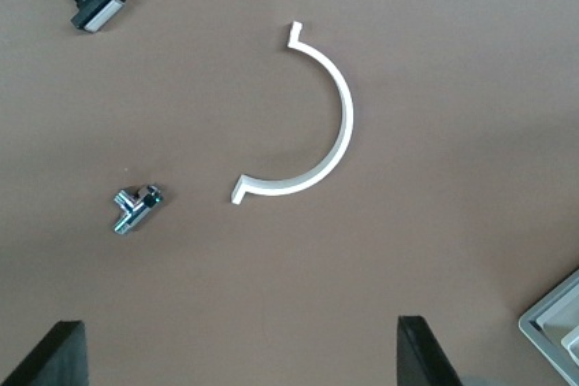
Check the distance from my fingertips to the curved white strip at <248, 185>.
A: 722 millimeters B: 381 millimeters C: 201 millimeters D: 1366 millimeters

B: 381 millimeters

